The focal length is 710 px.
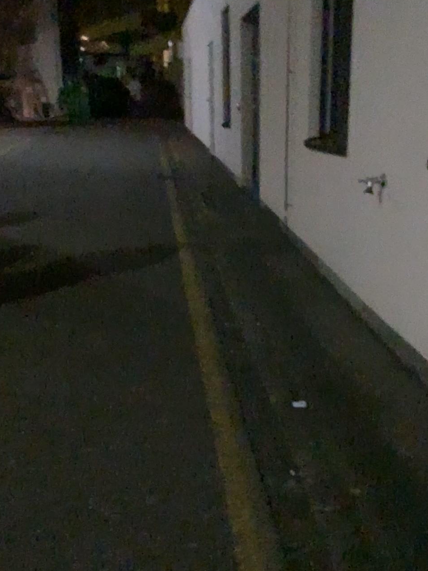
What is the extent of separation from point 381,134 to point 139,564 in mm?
2430

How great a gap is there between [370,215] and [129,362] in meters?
1.53

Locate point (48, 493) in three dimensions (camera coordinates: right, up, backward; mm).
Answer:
(-578, -730, -2488)

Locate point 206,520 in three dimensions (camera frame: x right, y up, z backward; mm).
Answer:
(-24, -783, -2344)

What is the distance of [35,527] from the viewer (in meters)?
2.30

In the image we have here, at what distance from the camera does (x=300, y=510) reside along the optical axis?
94.3 inches

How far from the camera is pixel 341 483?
250cm

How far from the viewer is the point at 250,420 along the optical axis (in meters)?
3.07

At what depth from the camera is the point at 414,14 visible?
3272mm

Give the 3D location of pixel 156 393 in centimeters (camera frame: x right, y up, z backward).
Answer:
(-27, -50, -332)

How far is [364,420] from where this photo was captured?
296 centimetres

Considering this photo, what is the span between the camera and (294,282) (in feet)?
16.1

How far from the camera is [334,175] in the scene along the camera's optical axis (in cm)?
455

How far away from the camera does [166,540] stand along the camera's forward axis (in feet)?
7.34
